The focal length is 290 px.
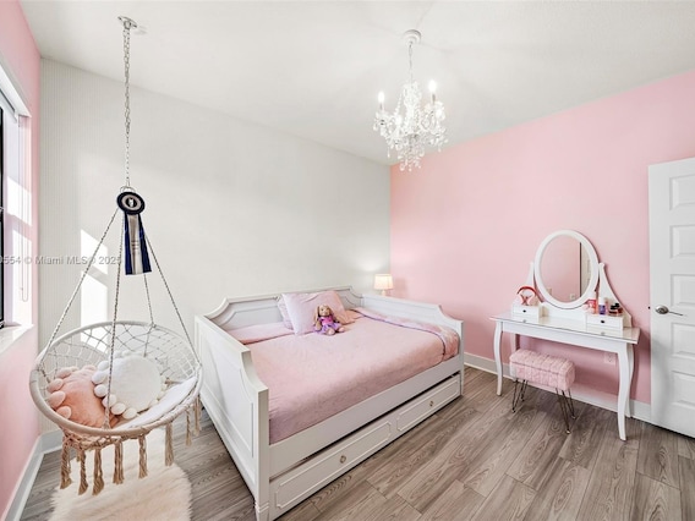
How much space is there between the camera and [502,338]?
3.14 m

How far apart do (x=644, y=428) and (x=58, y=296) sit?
4.46 metres

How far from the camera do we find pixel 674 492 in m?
1.61

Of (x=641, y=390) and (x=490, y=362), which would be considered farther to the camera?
(x=490, y=362)

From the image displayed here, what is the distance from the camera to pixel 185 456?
198 cm

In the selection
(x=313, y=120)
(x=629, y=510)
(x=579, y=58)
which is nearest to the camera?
(x=629, y=510)

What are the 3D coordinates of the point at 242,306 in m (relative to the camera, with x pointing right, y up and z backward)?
(-1.01, -0.45, -2.92)

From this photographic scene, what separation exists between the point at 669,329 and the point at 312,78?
130 inches

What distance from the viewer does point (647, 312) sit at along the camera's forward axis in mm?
2284

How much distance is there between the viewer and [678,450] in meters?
1.94

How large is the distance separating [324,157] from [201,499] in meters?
3.31

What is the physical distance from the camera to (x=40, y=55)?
2081 millimetres

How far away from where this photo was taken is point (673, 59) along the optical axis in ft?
6.45

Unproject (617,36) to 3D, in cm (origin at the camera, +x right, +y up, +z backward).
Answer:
(168, 139, -178)

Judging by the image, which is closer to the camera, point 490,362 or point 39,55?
point 39,55

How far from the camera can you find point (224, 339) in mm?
1894

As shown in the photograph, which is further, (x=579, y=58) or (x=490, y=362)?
(x=490, y=362)

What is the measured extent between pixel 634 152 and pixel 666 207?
0.54 m

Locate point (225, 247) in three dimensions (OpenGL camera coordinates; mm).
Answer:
(-1176, 124, -2908)

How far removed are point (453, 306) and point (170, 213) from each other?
125 inches

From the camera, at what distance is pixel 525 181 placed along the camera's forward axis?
297cm

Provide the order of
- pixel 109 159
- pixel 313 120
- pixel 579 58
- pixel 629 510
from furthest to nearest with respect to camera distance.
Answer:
pixel 313 120 → pixel 109 159 → pixel 579 58 → pixel 629 510

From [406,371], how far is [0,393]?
88.0 inches
